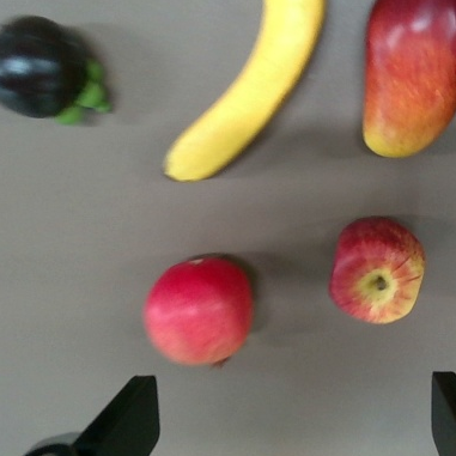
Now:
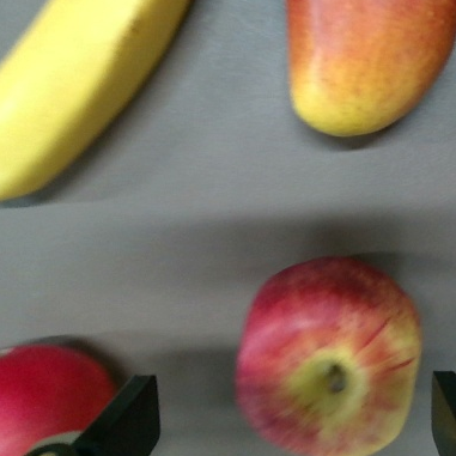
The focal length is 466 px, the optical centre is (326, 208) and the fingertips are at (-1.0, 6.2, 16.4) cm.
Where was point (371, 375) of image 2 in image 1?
[399, 282]
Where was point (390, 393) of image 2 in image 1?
[407, 291]
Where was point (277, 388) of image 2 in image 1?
[352, 286]
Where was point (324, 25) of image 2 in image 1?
[387, 109]
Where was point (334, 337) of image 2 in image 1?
[382, 263]
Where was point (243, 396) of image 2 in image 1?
[334, 290]
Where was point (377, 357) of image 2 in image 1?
[402, 274]
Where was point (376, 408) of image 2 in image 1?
[400, 298]
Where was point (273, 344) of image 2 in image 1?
[352, 265]
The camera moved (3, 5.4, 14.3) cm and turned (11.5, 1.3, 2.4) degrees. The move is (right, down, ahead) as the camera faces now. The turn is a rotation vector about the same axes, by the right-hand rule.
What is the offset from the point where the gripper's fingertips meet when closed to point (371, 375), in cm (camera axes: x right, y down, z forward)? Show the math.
In image 1: (399, 282)
Lens distortion: small
Without the rotation = (399, 282) rotated by (-11.5, -1.3, -2.4) degrees = (397, 379)
Shift in x = 397 - 371 = 26 px
Pixels from centre = 397 - 326 = 71 px
Depth = (focal length · move right - pixels from centre · move ahead) / shift = (466 · 3 - 71 · 14.3) / 26 = (1398 - 1015.3) / 26 = 382.7 / 26 = 14.7 cm
Right of the camera = (x - centre x) · depth / focal length = (371 - 326) · 14.7 / 466 = 1.4 cm
Down from the camera = (y - centre y) · depth / focal length = (375 - 208) · 14.7 / 466 = 5.3 cm
From the fingertips = (right, down, depth) - fingertips = (1.4, 5.3, 14.7) - (-1.0, 6.2, 16.4) = (2.4, -0.9, -1.7) cm
If I closed now, would that point be between the fingertips? maybe
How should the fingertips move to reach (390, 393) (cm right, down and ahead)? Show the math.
In image 1: (407, 291)
Lens distortion: small
Without the rotation = (407, 291) rotated by (-11.5, -1.3, -2.4) degrees = (406, 388)
Shift in x = 406 - 390 = 16 px
Pixels from centre = 406 - 326 = 80 px
Depth = (focal length · move right - pixels from centre · move ahead) / shift = (466 · 3 - 80 · 14.3) / 16 = (1398 - 1144) / 16 = 254 / 16 = 15.9 cm
Right of the camera = (x - centre x) · depth / focal length = (390 - 326) · 15.9 / 466 = 2.2 cm
Down from the camera = (y - centre y) · depth / focal length = (393 - 208) · 15.9 / 466 = 6.3 cm
From the fingertips = (right, down, depth) - fingertips = (2.2, 6.3, 15.9) - (-1.0, 6.2, 16.4) = (3.2, 0.1, -0.5) cm
If I closed now, would that point be between the fingertips? maybe
